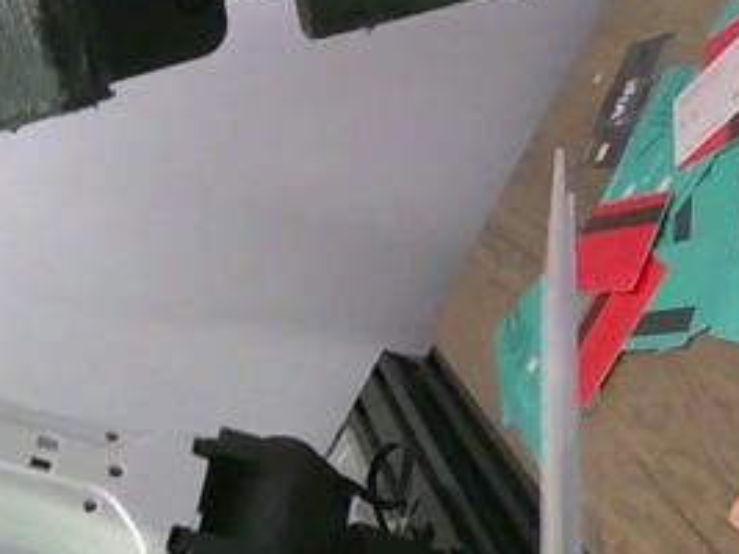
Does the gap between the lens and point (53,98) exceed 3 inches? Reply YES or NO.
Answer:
YES.
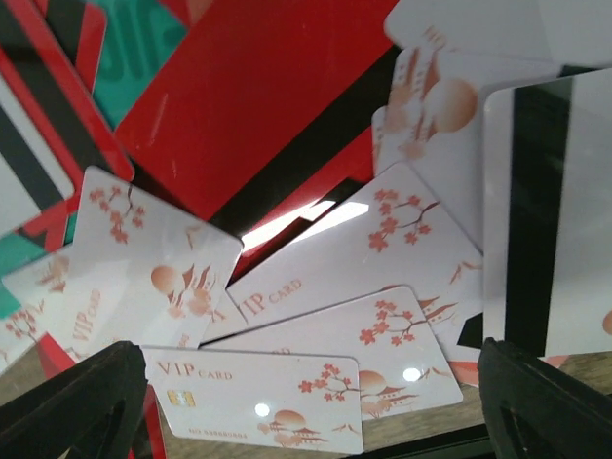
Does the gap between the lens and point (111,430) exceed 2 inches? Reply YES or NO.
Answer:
YES.
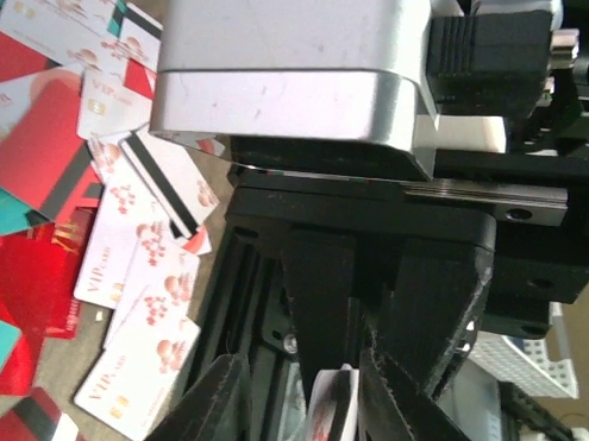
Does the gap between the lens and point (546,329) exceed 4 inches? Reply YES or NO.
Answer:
YES.
